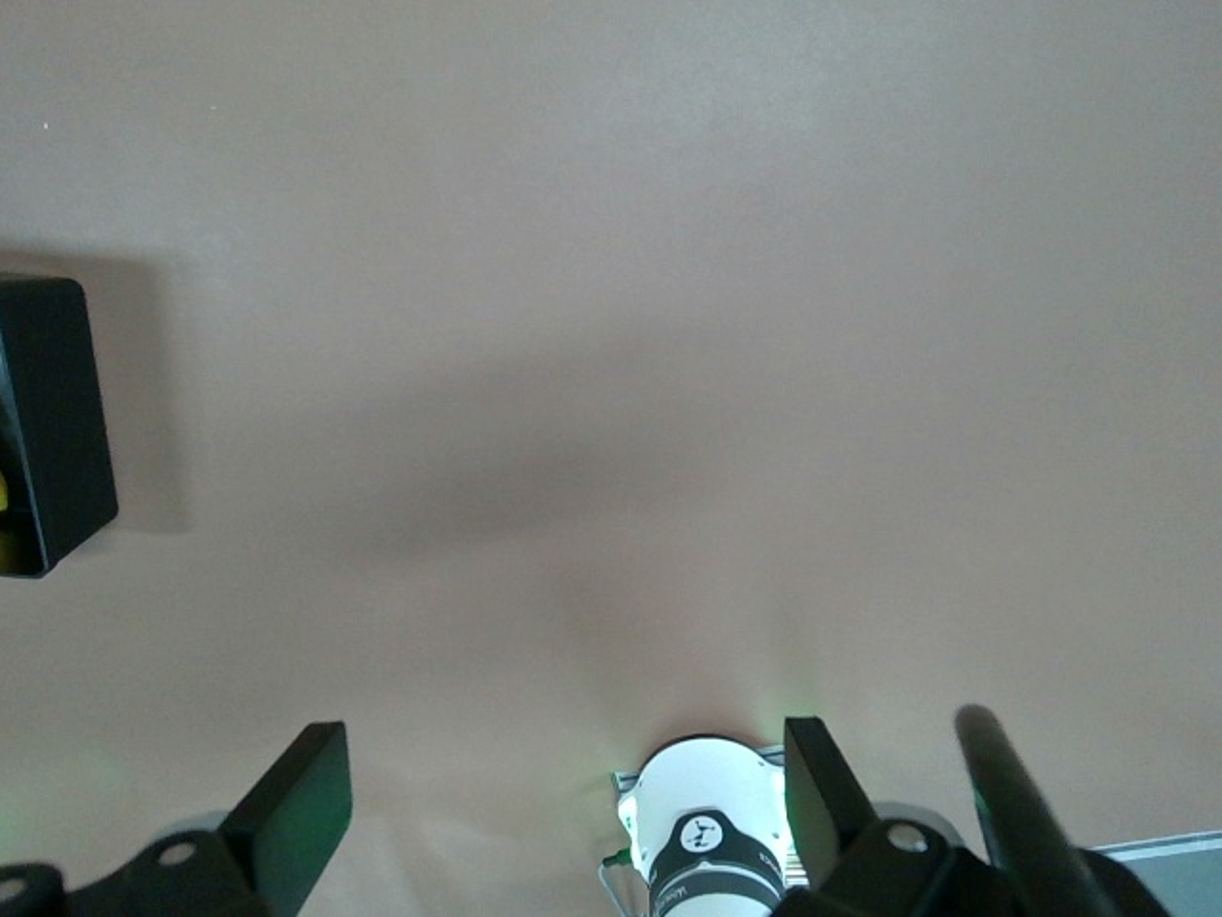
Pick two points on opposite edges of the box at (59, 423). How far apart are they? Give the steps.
Physical size ≈ 23.5 cm
Opposite edges: (59, 277), (59, 562)
Apparent size = 562 - 277 = 285 px
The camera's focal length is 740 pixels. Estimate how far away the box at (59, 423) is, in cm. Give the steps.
Distance = focal length * physical size / apparent size = 740 * 23.5 / 285 = 61.0 cm
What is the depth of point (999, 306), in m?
0.59
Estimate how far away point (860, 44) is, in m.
0.53
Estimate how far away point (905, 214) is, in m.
0.57
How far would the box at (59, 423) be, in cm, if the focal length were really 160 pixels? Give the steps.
Distance = focal length * physical size / apparent size = 160 * 23.5 / 285 = 13.2 cm
